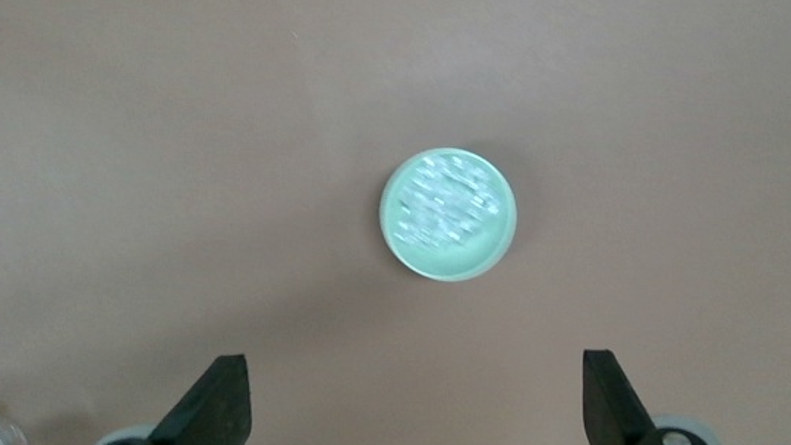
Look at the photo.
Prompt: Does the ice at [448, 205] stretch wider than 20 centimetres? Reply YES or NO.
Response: NO

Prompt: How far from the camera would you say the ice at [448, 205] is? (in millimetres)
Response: 605 millimetres

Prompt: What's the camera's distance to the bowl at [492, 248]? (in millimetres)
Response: 593 millimetres

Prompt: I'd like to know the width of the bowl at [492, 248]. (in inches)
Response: 5.5 inches

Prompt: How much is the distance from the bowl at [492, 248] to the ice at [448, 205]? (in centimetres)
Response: 6.4 centimetres

